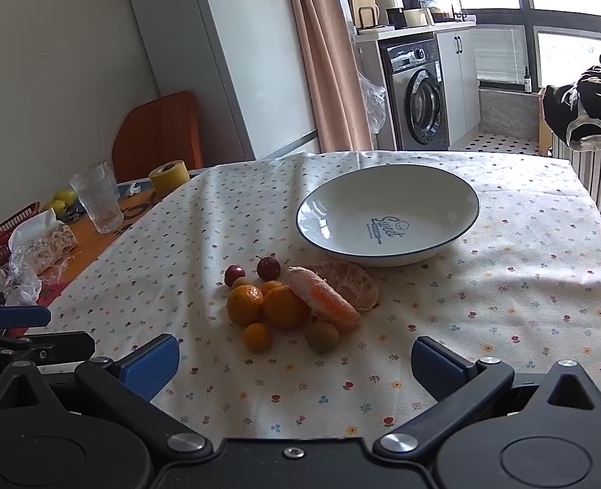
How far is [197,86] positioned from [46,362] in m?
1.230

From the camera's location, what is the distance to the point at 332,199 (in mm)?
458

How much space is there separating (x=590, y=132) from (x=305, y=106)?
1.037 meters

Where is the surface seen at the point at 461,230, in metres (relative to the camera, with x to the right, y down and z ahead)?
(0.163, -0.014, 0.341)

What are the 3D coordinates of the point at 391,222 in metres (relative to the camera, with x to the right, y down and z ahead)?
(0.107, -0.026, 0.418)

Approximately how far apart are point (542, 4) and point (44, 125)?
3.033 m

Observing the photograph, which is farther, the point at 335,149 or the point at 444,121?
the point at 444,121

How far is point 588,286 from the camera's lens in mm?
252

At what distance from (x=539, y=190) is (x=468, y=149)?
2.195 metres

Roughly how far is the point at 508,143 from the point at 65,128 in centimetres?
273.9

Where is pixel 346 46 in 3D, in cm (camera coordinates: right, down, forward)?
(18.3, -77.9, 127.4)

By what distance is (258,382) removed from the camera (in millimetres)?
275

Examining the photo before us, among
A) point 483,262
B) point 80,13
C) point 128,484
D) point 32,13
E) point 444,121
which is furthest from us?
point 444,121

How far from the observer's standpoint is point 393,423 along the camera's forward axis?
0.219 metres

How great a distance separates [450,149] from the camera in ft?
7.243

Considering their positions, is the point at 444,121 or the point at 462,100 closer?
the point at 444,121

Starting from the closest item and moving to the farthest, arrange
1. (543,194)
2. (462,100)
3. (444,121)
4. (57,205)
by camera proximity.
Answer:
1. (543,194)
2. (57,205)
3. (444,121)
4. (462,100)

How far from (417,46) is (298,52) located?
0.887 m

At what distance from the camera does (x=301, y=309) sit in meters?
0.304

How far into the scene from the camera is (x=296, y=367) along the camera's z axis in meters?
0.282

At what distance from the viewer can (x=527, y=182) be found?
42.7 centimetres

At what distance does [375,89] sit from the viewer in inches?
59.41

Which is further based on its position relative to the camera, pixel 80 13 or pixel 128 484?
pixel 80 13
